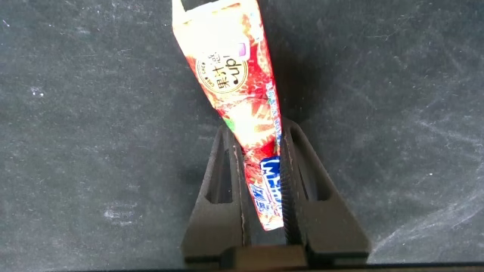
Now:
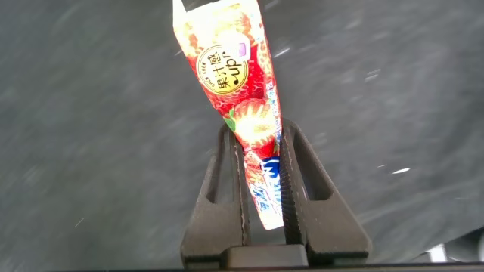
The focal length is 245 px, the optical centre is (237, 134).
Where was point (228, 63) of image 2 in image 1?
moved
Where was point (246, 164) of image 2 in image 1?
moved
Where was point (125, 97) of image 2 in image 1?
[405, 58]
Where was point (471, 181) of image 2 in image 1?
out of view
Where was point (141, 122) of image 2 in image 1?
[392, 101]
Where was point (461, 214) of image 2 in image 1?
out of view
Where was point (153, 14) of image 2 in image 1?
out of view
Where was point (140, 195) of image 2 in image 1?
hidden
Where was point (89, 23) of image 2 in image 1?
out of view
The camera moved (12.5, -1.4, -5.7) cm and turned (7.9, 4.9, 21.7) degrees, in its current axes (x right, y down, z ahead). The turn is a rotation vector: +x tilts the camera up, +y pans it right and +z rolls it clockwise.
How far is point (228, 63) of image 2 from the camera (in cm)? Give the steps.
In image 1: it moved, so can't triangulate
Depth ≈ 7.8 cm
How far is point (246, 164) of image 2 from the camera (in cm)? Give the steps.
In image 1: it moved, so can't triangulate
Depth ≈ 10.5 cm
